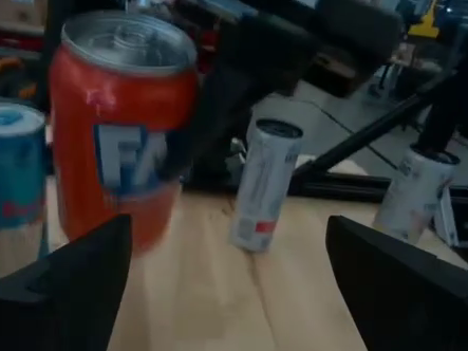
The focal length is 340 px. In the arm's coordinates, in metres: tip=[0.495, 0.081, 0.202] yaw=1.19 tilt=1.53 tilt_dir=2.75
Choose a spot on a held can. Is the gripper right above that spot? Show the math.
Held can: pixel (120, 140)
Where the gripper would land: below the picture
Offset right in the picture ≈ -0.047 m
Offset up in the picture ≈ 0.033 m
Picture right, in the arm's axes = (cos(yaw), sin(yaw)) = (cos(1.19), sin(1.19)) = (0.372, 0.928)
Picture up, in the arm's axes = (-sin(yaw), cos(yaw)) = (-0.928, 0.372)
Move = offset right × picture right + offset up × picture up = -0.047 × (0.372, 0.928) + 0.033 × (-0.928, 0.372) = (-0.048, -0.031) m
New position = tip + move = (0.495, 0.081) + (-0.048, -0.031) = (0.447, 0.050) m
Distance to move = √((-0.048)² + (-0.031)²) = 0.057 m
Lined up (within 0.02 m)? 0.057 ≥ 0.02, so no
